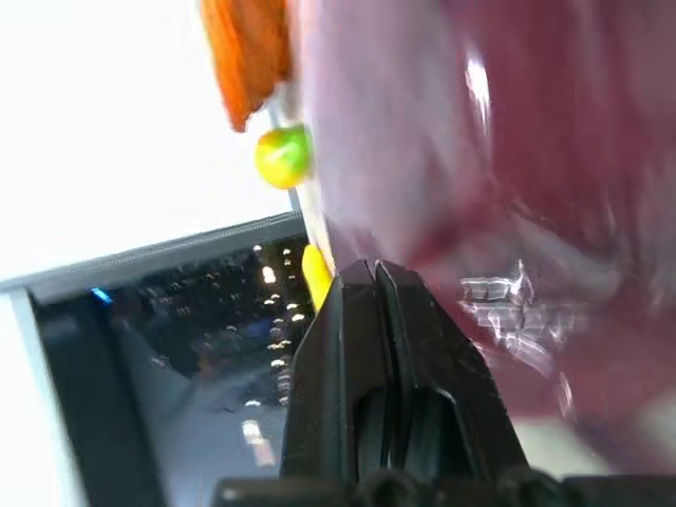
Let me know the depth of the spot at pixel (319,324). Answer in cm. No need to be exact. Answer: About 8 centimetres.
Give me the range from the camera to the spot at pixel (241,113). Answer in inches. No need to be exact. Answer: About 16 inches.
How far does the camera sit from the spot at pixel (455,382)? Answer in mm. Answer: About 63 millimetres.
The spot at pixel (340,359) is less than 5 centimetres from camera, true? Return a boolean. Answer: False
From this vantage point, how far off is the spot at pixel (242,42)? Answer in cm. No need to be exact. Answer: About 35 centimetres.
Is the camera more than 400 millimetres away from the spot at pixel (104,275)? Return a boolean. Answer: True
